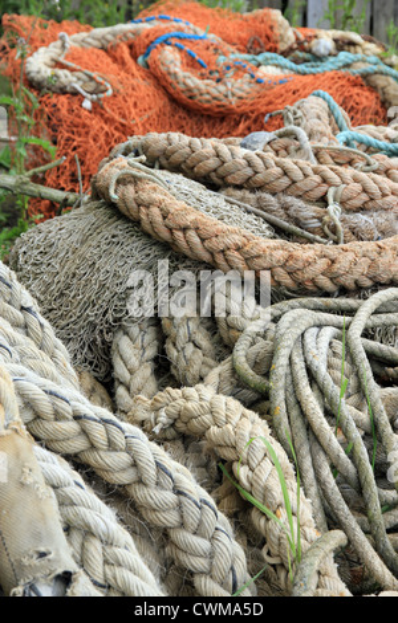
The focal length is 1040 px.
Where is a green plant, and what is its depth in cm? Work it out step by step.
Location: (287, 503)
Edges: (260, 436), (292, 578)
Size in the image = sqrt((292 - 260)^2 + (578 - 436)^2) = 146 px
Actual size: about 21.1 cm
Distance from the camera = focal length * actual size / size in the image = 1040 * 21.1 / 146 = 150.3 cm
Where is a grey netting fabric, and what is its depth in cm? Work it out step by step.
Location: (104, 267)
Edges: (40, 306), (220, 198)
Size in the image = sqrt((220 - 40)^2 + (306 - 198)^2) = 210 px
Actual size: about 41.9 cm
Distance from the camera = focal length * actual size / size in the image = 1040 * 41.9 / 210 = 207.5 cm
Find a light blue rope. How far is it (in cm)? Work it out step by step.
Location: (333, 110)
Edges: (319, 90), (348, 130)
Size in the image = sqrt((348 - 319)^2 + (130 - 90)^2) = 49 px
Actual size: about 12.7 cm
Distance from the camera = focal length * actual size / size in the image = 1040 * 12.7 / 49 = 269.6 cm
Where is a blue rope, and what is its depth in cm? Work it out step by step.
Location: (175, 44)
Edges: (138, 58), (206, 37)
Size in the image = sqrt((206 - 138)^2 + (58 - 37)^2) = 71 px
Actual size: about 21.9 cm
Distance from the camera = focal length * actual size / size in the image = 1040 * 21.9 / 71 = 320.8 cm
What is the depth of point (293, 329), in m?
1.826
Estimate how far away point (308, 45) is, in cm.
340.2
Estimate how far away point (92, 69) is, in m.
3.045
